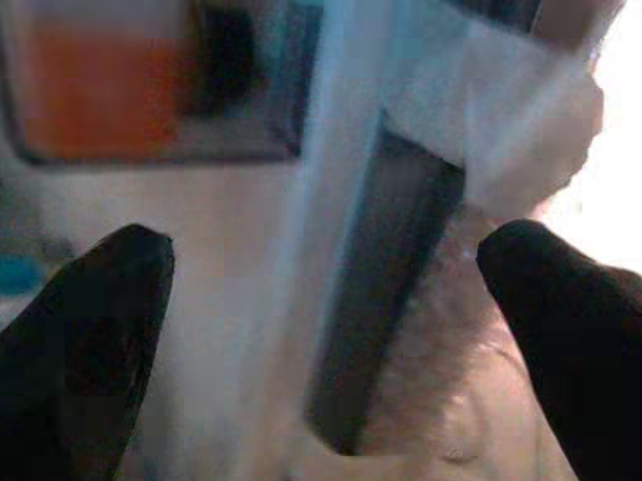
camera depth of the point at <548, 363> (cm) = 8
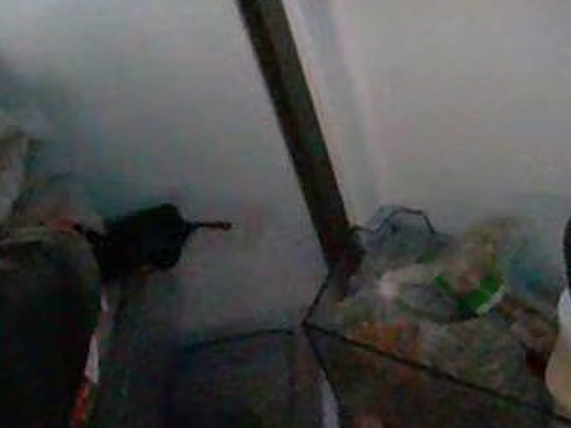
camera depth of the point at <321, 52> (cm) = 53
